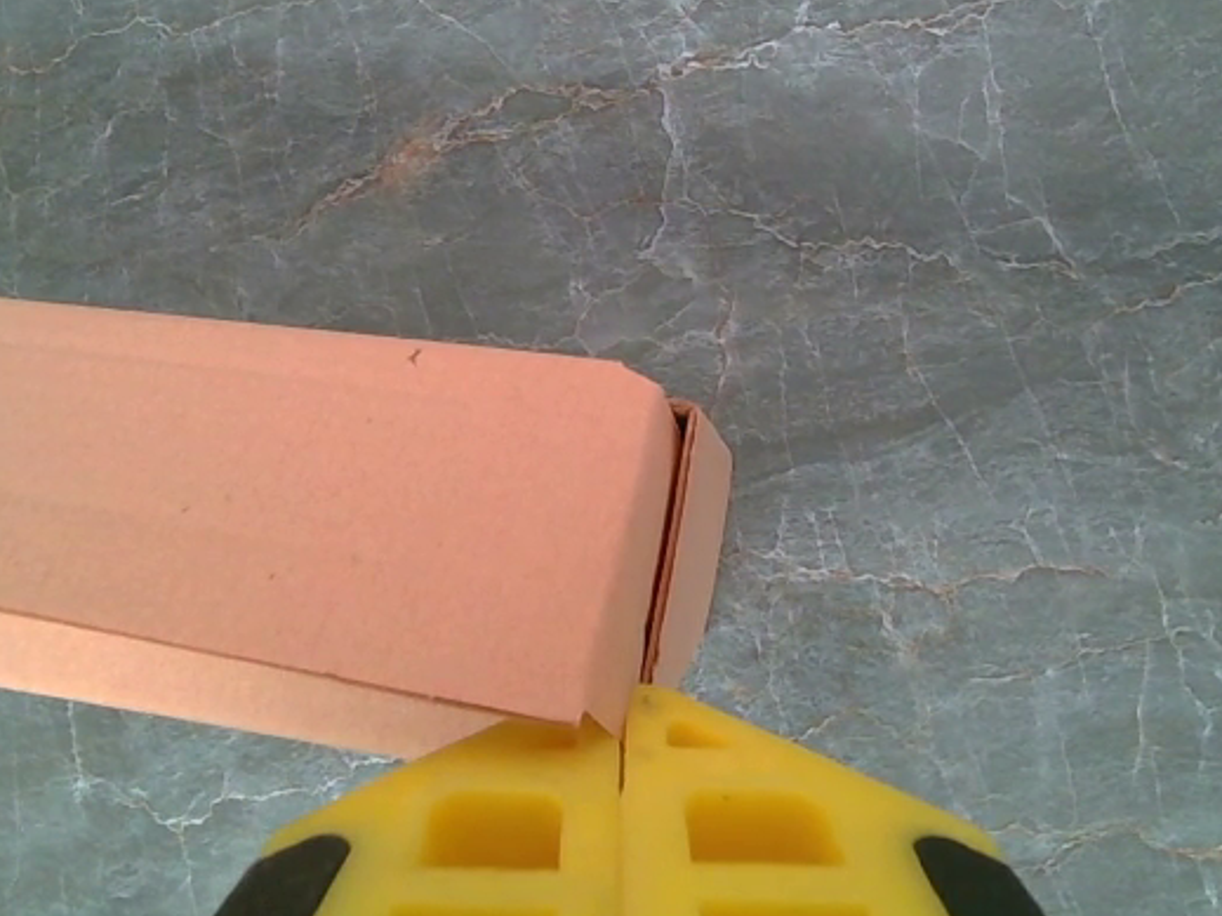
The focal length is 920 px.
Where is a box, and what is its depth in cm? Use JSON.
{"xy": [340, 538], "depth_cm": 8.8}
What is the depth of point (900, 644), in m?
0.189
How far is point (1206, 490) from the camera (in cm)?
18.3
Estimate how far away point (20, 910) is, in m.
0.212
